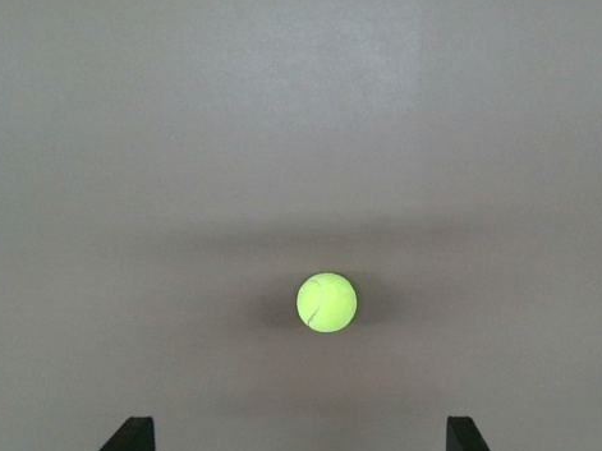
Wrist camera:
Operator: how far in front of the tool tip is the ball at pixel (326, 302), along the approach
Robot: 13.6 in.
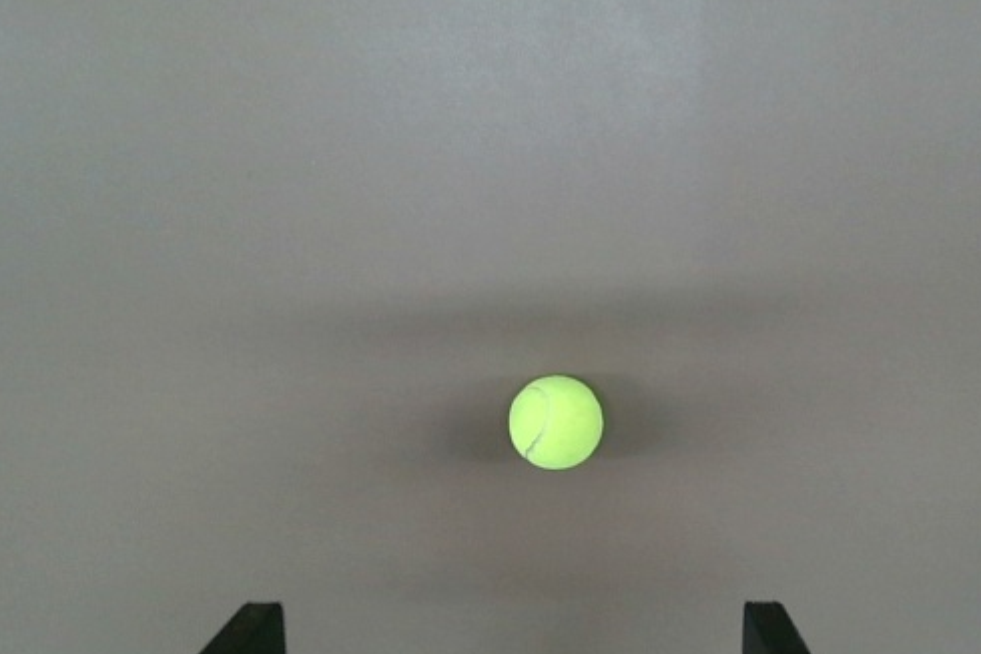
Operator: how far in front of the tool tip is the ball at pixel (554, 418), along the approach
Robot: 13.5 in.
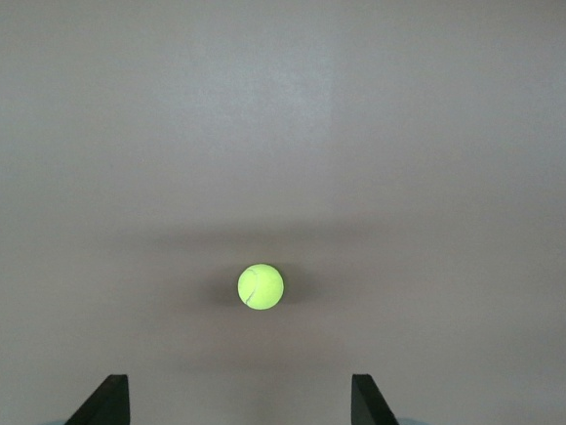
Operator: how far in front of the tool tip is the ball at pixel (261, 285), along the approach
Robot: 13.5 in.
